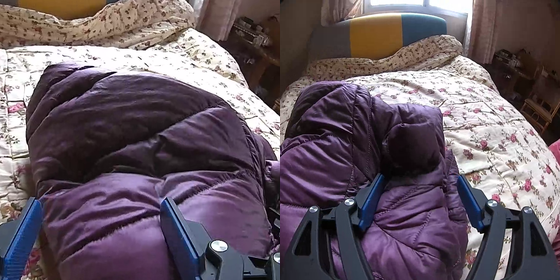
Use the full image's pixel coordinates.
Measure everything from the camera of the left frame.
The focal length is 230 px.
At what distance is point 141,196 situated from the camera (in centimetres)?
13.1

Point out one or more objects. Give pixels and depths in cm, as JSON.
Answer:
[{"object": "purple quilted puffer jacket", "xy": [137, 157], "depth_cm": 15.5}]

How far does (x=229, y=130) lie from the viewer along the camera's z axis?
179 mm

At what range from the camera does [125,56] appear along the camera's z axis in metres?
0.643

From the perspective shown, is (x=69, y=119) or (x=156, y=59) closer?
(x=69, y=119)

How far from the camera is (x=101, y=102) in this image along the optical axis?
0.165 m

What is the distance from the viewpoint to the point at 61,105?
171mm

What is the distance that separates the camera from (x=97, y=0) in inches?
32.35

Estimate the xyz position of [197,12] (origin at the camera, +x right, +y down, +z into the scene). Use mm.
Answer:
(378, -775, 1200)

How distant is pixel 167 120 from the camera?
0.169 meters

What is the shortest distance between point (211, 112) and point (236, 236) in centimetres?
10.1

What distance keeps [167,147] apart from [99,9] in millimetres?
910

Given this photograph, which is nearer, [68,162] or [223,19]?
[68,162]

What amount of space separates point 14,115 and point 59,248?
208 mm

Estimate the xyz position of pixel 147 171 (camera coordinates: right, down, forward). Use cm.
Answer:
(0.6, 2.1, 15.3)

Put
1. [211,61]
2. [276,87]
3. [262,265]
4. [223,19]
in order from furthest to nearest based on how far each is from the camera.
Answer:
1. [276,87]
2. [223,19]
3. [211,61]
4. [262,265]

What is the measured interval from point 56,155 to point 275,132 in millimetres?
482

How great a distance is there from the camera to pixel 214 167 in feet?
0.524
